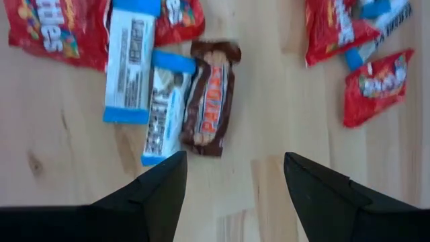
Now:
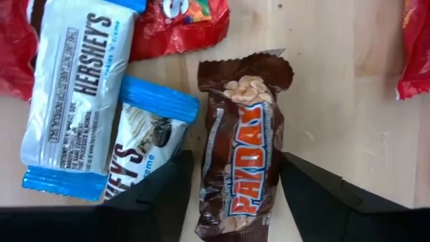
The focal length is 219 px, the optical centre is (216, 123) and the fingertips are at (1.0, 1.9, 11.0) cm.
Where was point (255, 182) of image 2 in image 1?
[216, 112]
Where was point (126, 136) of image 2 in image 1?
[158, 84]
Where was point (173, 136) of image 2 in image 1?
[184, 81]
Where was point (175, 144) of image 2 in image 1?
[185, 86]
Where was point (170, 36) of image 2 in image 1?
[173, 34]
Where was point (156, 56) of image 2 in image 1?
[166, 44]
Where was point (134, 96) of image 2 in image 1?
[159, 63]
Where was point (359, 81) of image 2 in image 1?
[284, 56]
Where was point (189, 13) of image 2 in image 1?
[183, 21]
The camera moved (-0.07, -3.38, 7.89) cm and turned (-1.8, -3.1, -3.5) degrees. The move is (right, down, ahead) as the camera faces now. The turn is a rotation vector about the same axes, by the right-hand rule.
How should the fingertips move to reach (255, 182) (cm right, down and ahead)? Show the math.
Match in image 1: (216, 112)
Lens distortion: small
With the camera's turn undone = (216, 112) rotated by (1.8, 3.1, 3.5) degrees = (229, 105)
Disparity in y = 105 − 182 = -77 px
Pixels from centre = 105 − 123 = -18 px
Depth = (focal length × move down − pixels from centre × move ahead) / disparity = (219 × (-3.38) − (-18) × 7.89) / (-77) = (-740.22 − (-142.02)) / (-77) = -598.2 / (-77) = 7.8 cm
Right of the camera = (x − centre x) × depth / focal length = (255 − 216) × 7.8 / 219 = 1.4 cm
Down from the camera = (y − centre y) × depth / focal length = (182 − 123) × 7.8 / 219 = 2.1 cm
From the fingertips = (right, down, depth) − fingertips = (1.4, 2.1, 7.8) − (1.0, 1.9, 11.0) = (0.4, 0.2, -3.2) cm
Would closing now pinch that exact spot? maybe
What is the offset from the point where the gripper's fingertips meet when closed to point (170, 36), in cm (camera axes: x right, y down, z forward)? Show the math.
Match in image 1: (173, 34)
Lens distortion: small
With the camera's turn undone = (173, 34) rotated by (1.8, 3.1, 3.5) degrees = (190, 25)
Disparity in x = 190 − 170 = 20 px
Pixels from centre = 190 − 216 = -26 px
Depth = (focal length × move right − pixels from centre × move ahead) / disparity = (219 × (-0.07) − (-26) × 7.89) / 20 = (-15.33 − (-205.14)) / 20 = 189.81 / 20 = 9.5 cm
Right of the camera = (x − centre x) × depth / focal length = (170 − 216) × 9.5 / 219 = -2.0 cm
Down from the camera = (y − centre y) × depth / focal length = (36 − 123) × 9.5 / 219 = -3.8 cm
From the fingertips = (right, down, depth) − fingertips = (-2.0, -3.8, 9.5) − (1.0, 1.9, 11.0) = (-3.0, -5.7, -1.5) cm
Would closing now pinch that exact spot? no
